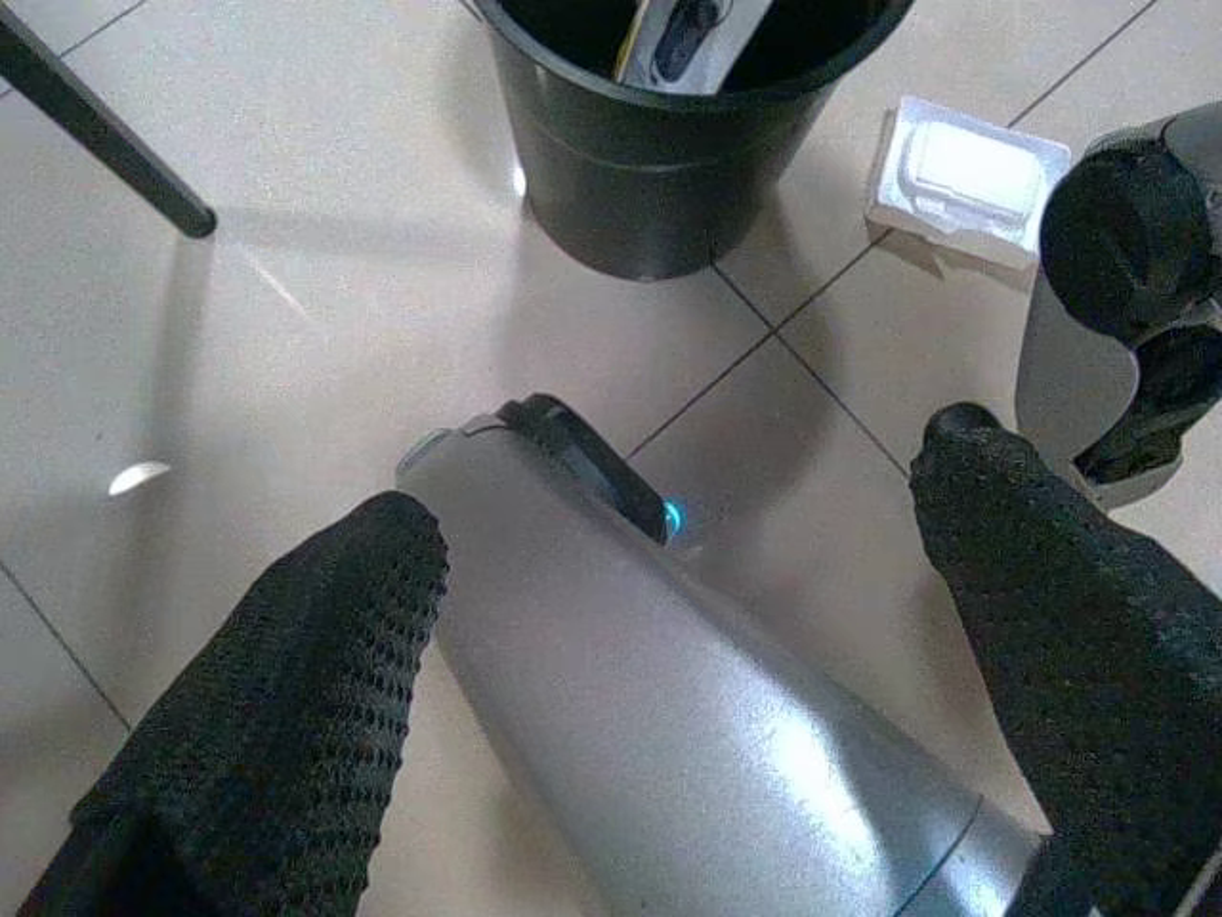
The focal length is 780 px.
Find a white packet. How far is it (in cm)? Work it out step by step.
Location: (965, 172)
Opposite edges: (944, 247), (985, 122)
Apparent size = √((985 − 944)² + (247 − 122)²) = 132 px
Real size ≈ 11.4 cm
Distance = focal length × real size / apparent size = 780 × 11.4 / 132 = 67.4 cm
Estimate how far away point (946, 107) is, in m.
0.650
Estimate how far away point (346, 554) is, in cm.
8.1
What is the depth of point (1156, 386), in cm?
35.7
